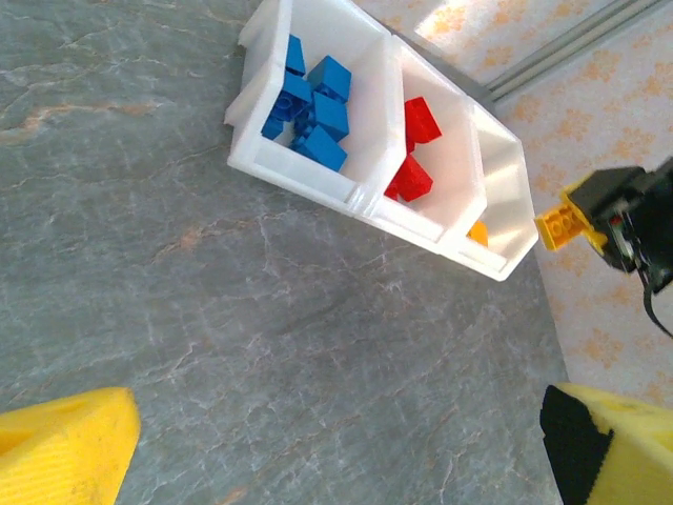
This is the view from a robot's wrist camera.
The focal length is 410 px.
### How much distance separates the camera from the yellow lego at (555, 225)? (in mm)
382 millimeters

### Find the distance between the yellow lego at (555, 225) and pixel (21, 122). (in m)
0.419 meters

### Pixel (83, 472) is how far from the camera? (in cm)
7.8 centimeters

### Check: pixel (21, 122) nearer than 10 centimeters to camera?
No

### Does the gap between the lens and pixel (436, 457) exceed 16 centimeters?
Yes

